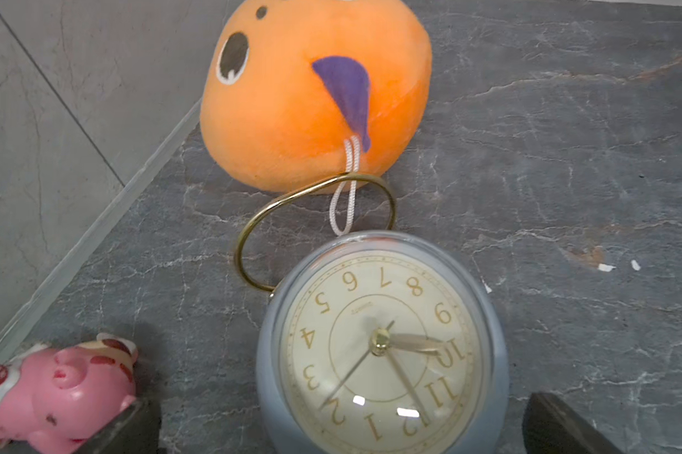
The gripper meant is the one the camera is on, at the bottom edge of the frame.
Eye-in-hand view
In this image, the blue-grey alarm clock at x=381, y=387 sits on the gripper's right.
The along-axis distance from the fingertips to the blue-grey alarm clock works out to 2 centimetres.
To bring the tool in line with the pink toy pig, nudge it left.
